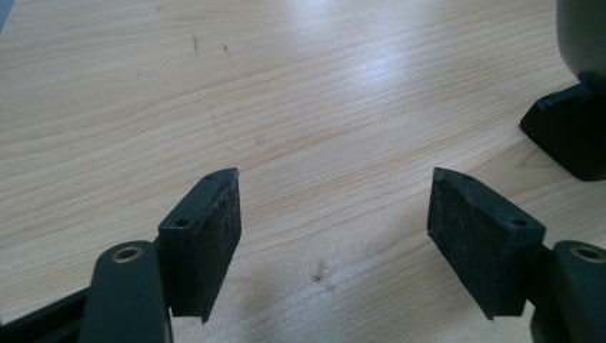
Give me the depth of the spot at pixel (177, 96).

19.9 cm

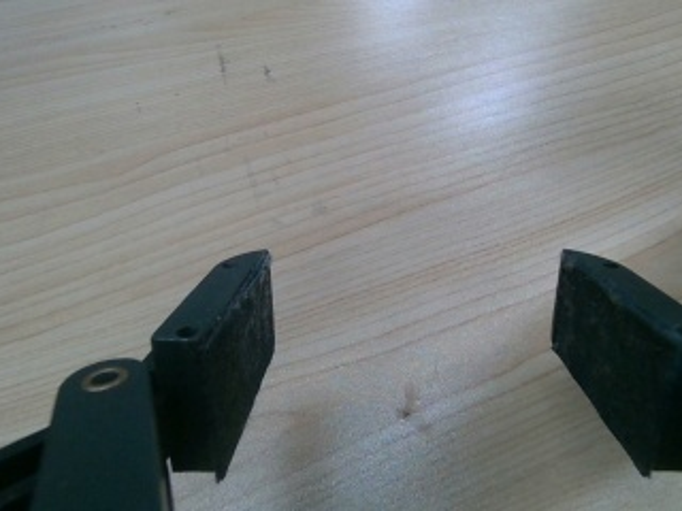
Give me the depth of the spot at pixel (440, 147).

18.9 cm

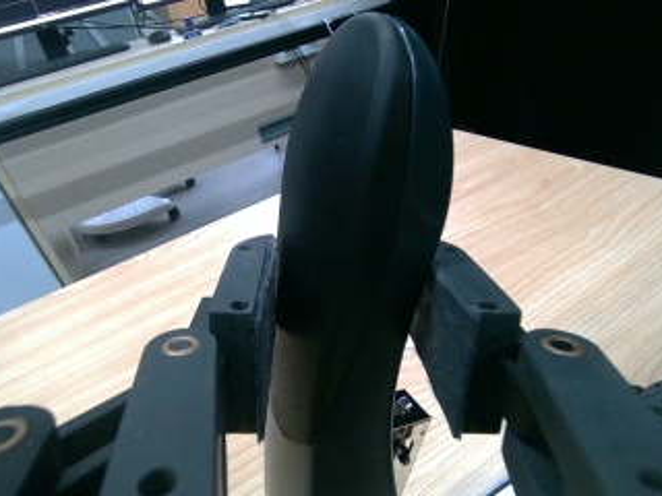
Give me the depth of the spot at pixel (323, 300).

8.8 cm

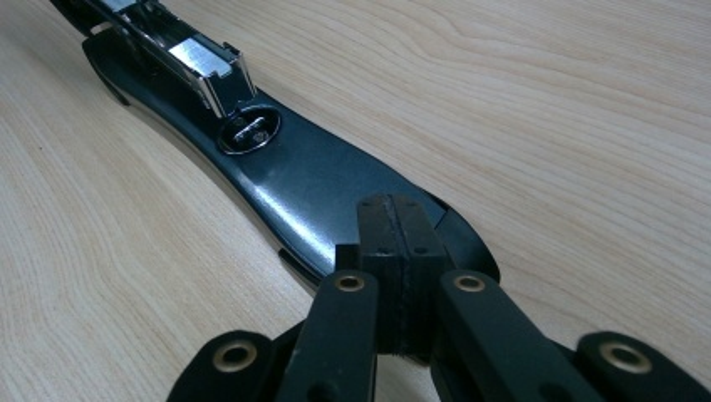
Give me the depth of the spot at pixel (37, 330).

12.6 cm

